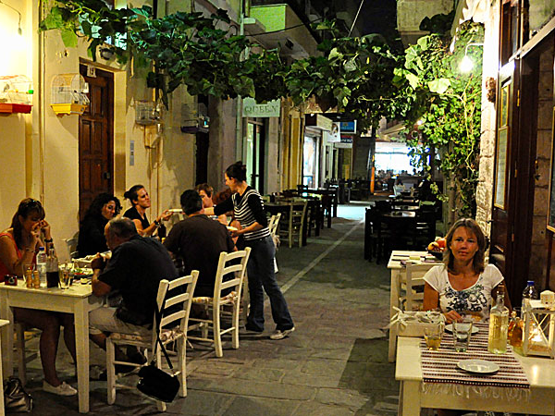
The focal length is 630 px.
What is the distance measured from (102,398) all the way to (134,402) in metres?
0.27

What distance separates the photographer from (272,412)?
4527 millimetres

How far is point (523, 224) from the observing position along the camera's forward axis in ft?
16.3

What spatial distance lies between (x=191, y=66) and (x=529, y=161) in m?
4.58

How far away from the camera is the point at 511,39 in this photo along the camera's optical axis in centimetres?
534

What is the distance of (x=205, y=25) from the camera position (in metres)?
8.13

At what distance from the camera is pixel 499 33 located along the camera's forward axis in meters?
5.67

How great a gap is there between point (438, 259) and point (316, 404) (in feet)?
6.87

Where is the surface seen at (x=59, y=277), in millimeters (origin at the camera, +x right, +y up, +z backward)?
(-1644, -527, -4675)

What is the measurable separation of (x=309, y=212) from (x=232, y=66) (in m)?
6.90

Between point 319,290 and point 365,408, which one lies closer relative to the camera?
point 365,408

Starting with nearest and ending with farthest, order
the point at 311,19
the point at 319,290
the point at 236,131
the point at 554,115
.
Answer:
the point at 554,115, the point at 319,290, the point at 236,131, the point at 311,19

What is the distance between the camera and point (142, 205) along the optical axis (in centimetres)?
706

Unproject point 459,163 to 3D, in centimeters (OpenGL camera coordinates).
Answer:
(211, 52, -735)

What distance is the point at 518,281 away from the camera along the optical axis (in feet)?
16.7

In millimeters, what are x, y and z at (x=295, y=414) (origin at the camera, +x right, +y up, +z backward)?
(130, -1499, -4511)

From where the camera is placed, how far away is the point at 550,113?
16.0 ft

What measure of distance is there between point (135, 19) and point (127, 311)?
419 centimetres

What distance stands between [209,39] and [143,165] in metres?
2.16

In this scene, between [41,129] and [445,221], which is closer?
[41,129]

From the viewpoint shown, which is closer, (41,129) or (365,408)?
(365,408)

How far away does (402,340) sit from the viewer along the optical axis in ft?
11.1

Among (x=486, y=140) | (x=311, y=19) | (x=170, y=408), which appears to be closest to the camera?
(x=170, y=408)
